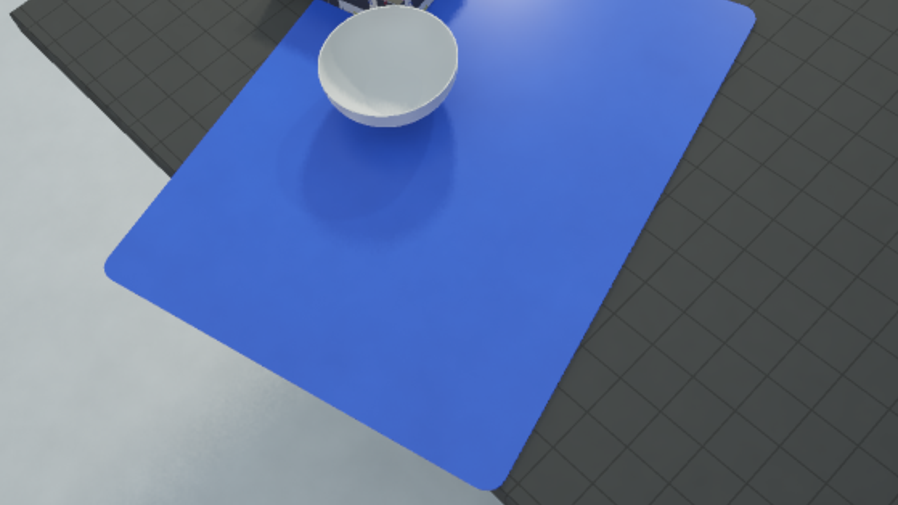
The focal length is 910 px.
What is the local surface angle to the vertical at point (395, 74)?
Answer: 87°
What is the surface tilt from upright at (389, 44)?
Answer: 49°
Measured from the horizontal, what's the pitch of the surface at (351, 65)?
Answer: 40°
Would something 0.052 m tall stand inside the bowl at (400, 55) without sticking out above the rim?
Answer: Nope
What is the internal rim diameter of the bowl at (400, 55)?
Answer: 0.098 m
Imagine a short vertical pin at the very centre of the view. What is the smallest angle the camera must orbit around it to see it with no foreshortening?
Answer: 62°
